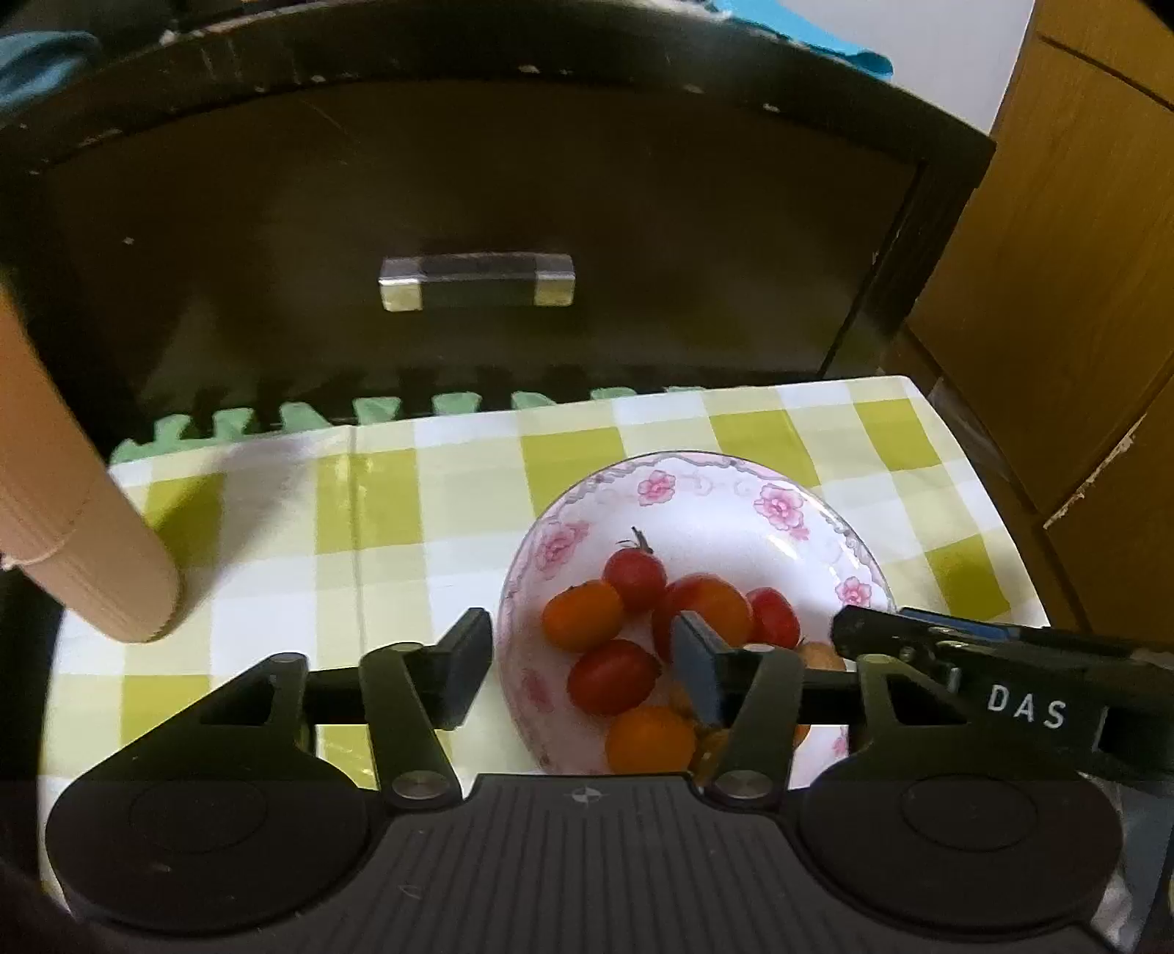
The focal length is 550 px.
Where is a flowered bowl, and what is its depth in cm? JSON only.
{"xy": [734, 470], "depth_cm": 26.6}
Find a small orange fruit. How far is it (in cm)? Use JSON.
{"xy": [582, 613], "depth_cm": 21.1}
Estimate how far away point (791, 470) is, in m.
0.306
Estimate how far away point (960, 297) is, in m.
0.679
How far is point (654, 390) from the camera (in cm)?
33.5
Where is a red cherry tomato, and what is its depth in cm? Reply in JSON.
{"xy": [635, 580], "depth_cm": 22.8}
